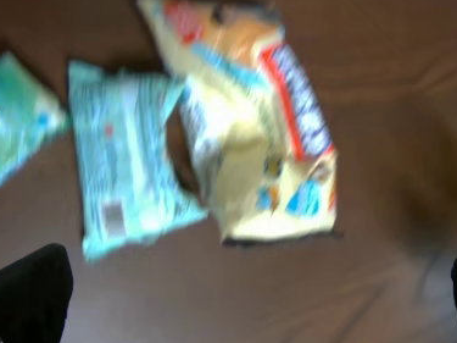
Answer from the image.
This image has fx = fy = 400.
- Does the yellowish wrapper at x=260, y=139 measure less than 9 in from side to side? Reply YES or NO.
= YES
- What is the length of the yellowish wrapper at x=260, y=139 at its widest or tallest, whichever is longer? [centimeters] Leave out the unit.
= 16.4
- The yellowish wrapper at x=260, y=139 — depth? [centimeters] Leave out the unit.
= 29.0
